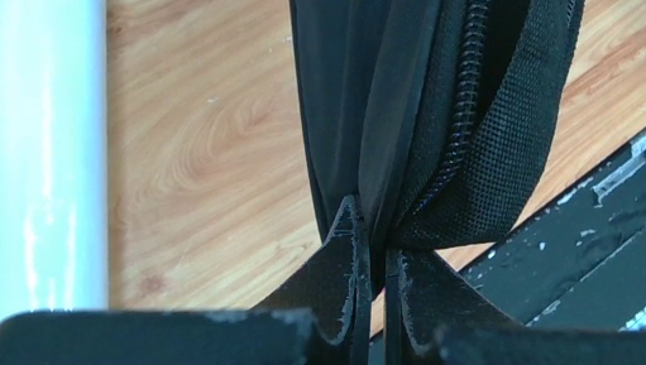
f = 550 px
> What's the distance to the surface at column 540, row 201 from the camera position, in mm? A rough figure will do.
419
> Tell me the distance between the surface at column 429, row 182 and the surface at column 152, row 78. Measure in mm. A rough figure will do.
304
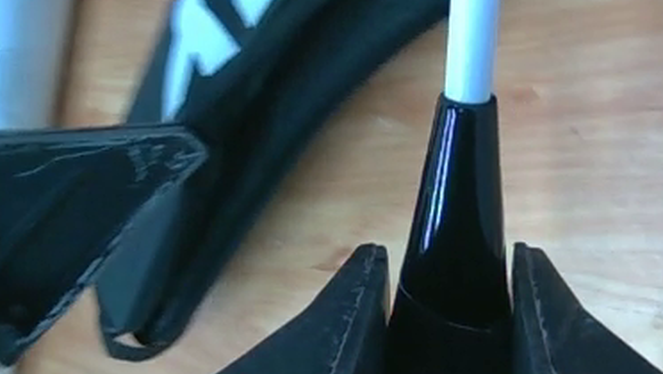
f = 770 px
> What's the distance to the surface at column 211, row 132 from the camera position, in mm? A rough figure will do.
295
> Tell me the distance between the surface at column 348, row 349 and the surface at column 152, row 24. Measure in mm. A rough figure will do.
331
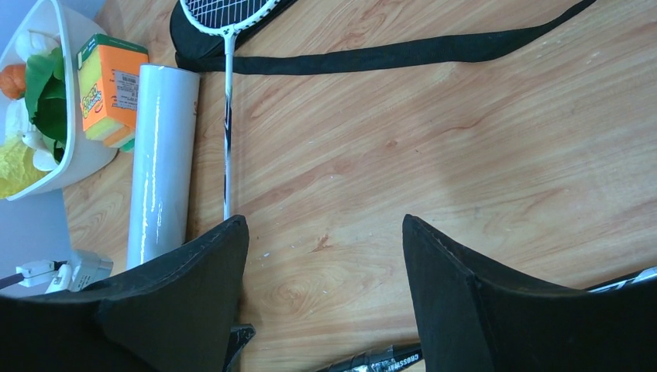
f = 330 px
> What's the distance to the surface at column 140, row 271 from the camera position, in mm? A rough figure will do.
87
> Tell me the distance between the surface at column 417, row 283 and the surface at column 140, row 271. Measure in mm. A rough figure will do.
92
